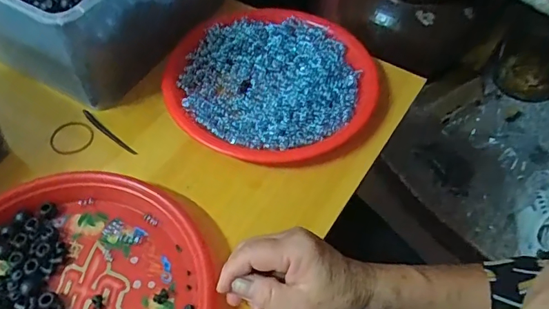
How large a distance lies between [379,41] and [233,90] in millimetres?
704

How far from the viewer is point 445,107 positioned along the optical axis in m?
1.289

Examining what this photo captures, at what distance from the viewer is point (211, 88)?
0.523 meters

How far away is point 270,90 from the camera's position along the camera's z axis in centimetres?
51.6

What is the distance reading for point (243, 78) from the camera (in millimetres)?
533

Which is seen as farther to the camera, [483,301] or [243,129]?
[243,129]

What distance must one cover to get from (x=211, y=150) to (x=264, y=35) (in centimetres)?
17.2

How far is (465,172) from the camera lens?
40.81 inches

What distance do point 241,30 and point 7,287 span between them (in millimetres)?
354

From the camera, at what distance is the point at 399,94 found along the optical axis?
1.791 ft

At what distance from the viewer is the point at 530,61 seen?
4.079ft

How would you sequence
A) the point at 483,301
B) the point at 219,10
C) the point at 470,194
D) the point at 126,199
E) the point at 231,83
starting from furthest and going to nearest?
1. the point at 470,194
2. the point at 219,10
3. the point at 231,83
4. the point at 126,199
5. the point at 483,301

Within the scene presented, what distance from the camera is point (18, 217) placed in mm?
412

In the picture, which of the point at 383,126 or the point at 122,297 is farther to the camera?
the point at 383,126

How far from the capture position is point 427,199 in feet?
3.421

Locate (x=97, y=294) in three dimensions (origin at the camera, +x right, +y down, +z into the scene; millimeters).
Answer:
(-146, 115, 385)

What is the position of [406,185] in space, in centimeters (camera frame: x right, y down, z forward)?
(28.7, 6.7, 104.4)

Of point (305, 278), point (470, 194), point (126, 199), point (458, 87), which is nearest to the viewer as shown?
point (305, 278)

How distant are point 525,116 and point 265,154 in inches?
38.60

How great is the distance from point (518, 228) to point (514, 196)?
65mm

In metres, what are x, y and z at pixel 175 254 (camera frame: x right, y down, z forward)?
(-0.087, 0.087, 0.411)

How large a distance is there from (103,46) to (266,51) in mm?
184

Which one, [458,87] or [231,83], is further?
[458,87]
